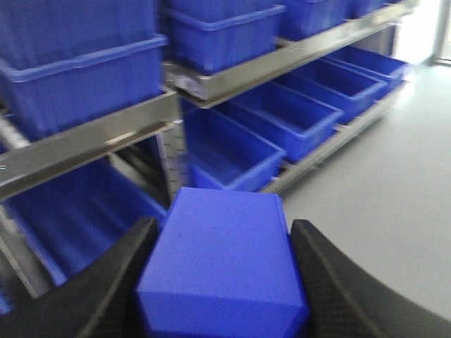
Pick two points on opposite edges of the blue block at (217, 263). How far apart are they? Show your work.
True span ≈ 4.1 cm
Edge pixels: (148, 263), (294, 263)
Span in pixels = 294 - 148 = 146 px
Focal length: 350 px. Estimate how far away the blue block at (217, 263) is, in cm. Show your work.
Distance from the camera = focal length * true span / span in pixels = 350 * 4.1 / 146 = 9.8 cm
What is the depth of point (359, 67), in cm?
220.8
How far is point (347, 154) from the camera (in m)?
2.092
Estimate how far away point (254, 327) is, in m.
0.084
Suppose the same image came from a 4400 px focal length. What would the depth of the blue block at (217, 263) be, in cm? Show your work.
Distance from the camera = focal length * true span / span in pixels = 4400 * 4.1 / 146 = 123.6 cm
